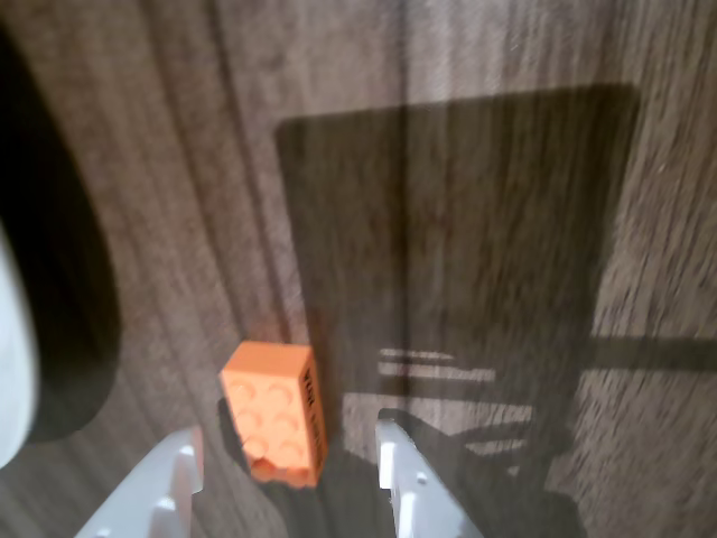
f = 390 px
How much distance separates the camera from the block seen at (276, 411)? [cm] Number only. 9.0
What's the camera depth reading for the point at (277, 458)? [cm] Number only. 9.8
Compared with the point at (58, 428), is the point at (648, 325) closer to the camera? Yes
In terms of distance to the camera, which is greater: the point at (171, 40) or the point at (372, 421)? point at (372, 421)
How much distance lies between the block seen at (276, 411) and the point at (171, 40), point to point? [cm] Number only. 7.6
